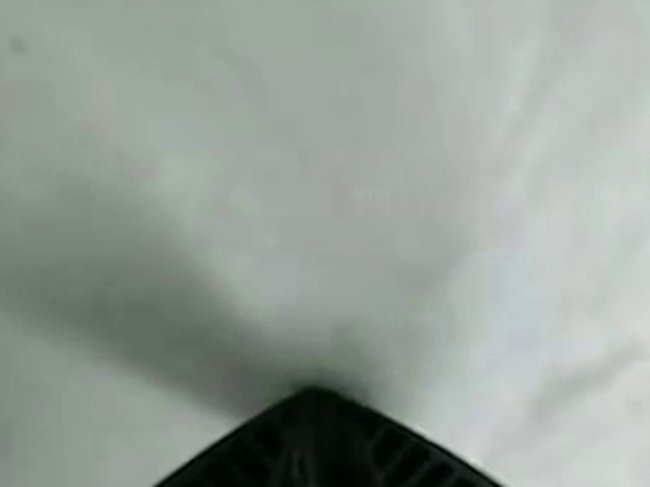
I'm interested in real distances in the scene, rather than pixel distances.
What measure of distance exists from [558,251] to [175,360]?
59 mm

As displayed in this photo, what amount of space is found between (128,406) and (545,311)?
0.215 ft

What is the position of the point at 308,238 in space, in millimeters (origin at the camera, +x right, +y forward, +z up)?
(-2, 135, 1)

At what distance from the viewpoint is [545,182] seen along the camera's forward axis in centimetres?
13.0

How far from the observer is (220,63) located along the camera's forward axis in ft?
0.397

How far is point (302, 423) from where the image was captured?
0.429 ft

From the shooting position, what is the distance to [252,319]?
143 mm

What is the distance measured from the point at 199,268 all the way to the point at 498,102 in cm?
4.7

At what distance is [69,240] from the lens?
0.135 metres

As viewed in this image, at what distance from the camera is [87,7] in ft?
0.385

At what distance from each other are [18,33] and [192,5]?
0.069 ft

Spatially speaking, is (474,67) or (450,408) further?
(450,408)

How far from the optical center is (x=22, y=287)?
0.456ft

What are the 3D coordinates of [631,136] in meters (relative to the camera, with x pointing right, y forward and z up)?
(0.040, 0.126, 0.014)

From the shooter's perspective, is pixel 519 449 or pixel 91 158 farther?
pixel 519 449

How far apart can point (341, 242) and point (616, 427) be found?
58mm

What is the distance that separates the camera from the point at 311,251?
0.137 metres

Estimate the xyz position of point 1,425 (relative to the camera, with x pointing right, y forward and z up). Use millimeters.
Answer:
(-49, 152, -28)

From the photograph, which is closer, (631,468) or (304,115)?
(304,115)

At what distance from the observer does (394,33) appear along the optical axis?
0.389 feet

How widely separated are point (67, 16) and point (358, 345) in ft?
0.201
